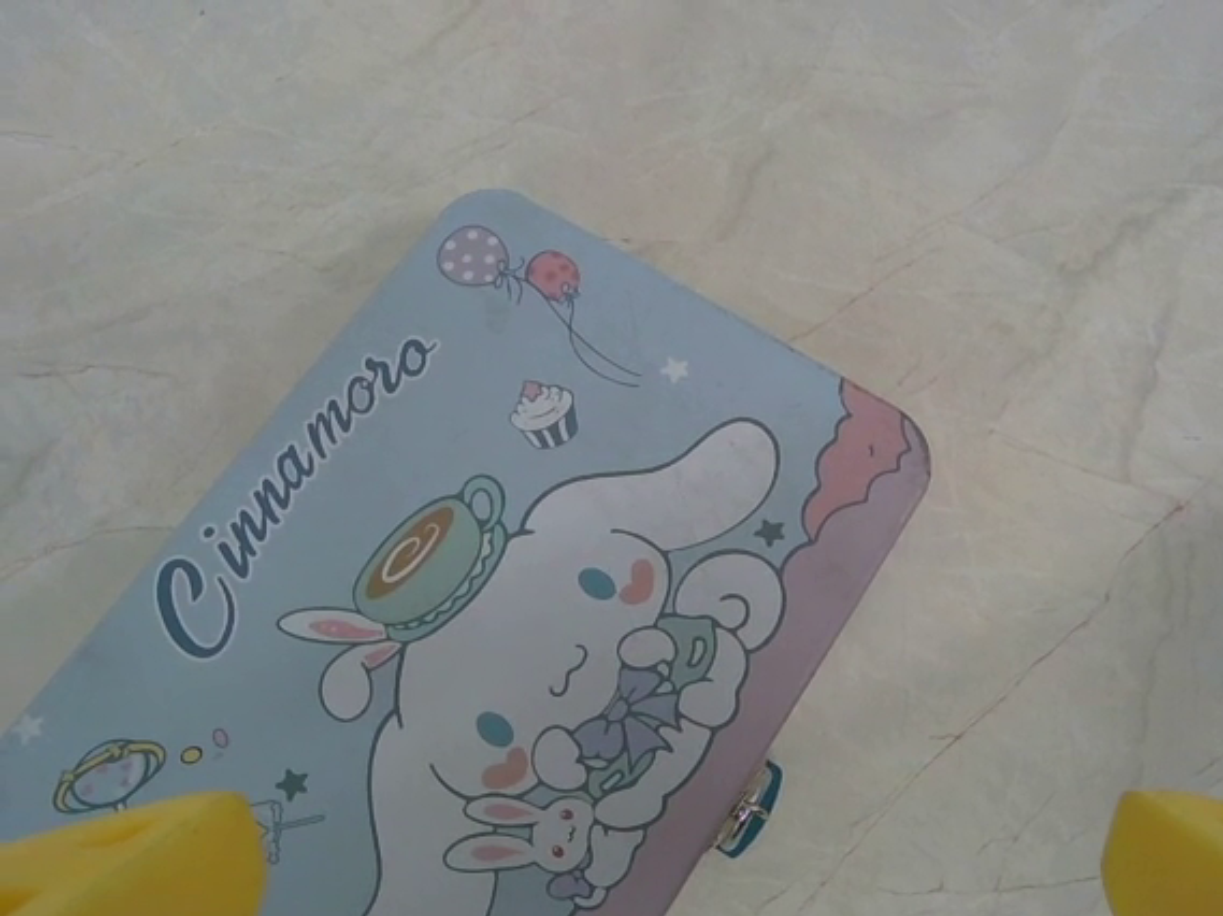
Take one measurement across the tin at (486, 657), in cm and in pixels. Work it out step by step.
Real span ≈ 12.8 cm
Endpoints: (245, 454), (710, 846)
Span in pixels = sqrt((710 - 245)^2 + (846 - 454)^2) = 608 px
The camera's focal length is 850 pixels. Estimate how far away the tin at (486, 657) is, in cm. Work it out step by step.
Distance = focal length * real span / span in pixels = 850 * 12.8 / 608 = 17.9 cm
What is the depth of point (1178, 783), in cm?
22.6
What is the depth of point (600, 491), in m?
0.177
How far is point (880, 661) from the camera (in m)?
0.239
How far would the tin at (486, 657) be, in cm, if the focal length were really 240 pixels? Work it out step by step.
Distance = focal length * real span / span in pixels = 240 * 12.8 / 608 = 5.1 cm
